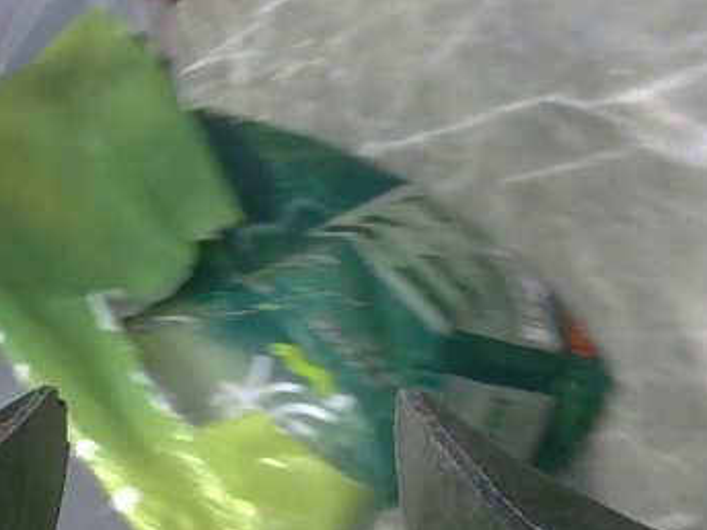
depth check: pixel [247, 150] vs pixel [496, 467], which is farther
pixel [247, 150]

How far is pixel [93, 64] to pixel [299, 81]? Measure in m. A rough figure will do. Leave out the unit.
0.16

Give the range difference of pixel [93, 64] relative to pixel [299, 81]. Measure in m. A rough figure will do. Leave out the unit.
-0.14

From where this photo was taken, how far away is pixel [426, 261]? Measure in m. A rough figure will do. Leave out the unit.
0.26

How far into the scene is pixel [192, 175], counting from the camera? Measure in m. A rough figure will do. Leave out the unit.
0.27

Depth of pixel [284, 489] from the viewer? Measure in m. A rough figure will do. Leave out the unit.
0.18

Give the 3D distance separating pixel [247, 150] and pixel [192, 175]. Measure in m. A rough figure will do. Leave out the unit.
0.04

